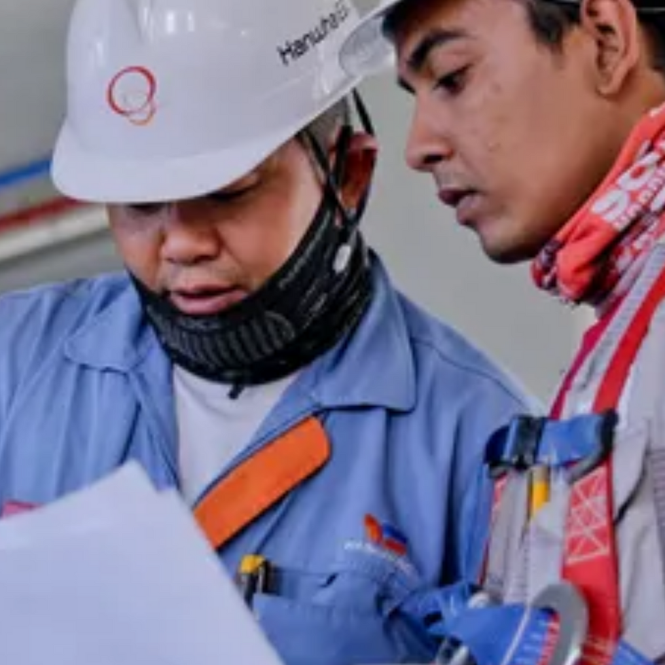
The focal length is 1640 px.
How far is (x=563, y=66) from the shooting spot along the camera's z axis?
1.11 m

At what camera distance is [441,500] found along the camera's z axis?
1.32m

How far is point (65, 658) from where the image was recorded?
35.4 inches

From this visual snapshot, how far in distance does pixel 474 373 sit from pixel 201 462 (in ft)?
0.81

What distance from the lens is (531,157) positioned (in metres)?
1.12

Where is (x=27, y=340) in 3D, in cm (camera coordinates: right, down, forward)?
(-27, 1, 144)

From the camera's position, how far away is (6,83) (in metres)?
2.92

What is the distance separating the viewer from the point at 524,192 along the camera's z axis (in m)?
1.13

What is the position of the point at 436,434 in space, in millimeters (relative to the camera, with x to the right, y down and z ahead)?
(85, 84, 1350)

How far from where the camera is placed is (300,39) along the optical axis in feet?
4.83

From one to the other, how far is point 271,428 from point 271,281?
5.2 inches

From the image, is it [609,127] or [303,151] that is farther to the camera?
[303,151]

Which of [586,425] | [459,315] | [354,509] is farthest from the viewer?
[459,315]

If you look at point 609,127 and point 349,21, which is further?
point 349,21

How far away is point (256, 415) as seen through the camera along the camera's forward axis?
4.68 ft

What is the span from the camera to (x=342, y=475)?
1.34 meters

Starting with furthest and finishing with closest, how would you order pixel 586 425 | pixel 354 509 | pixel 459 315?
1. pixel 459 315
2. pixel 354 509
3. pixel 586 425

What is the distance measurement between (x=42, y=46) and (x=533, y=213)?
1885mm

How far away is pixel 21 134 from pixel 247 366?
78.5 inches

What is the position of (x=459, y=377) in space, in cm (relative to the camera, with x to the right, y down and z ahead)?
(11, 4, 140)

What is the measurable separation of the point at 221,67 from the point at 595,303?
48cm

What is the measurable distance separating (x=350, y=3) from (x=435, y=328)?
1.12 feet
